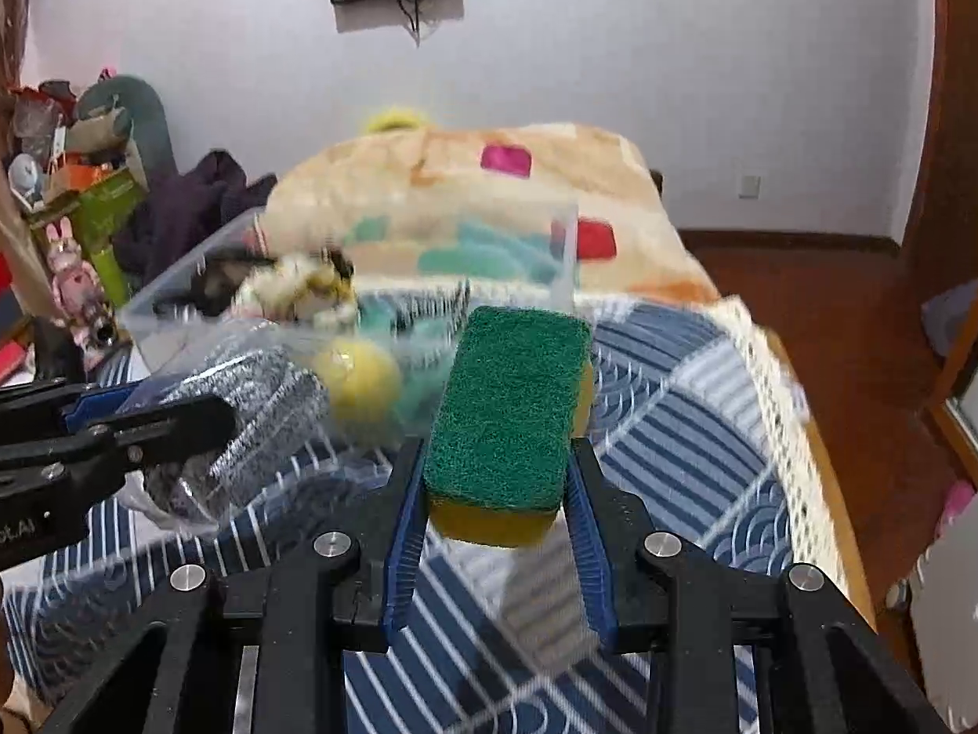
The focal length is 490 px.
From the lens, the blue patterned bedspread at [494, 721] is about 128 millimetres away.
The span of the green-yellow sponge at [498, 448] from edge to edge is 29 millimetres.
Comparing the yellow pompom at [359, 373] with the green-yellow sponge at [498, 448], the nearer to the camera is the green-yellow sponge.
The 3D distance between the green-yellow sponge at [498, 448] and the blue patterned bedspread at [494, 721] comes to 112 millimetres.
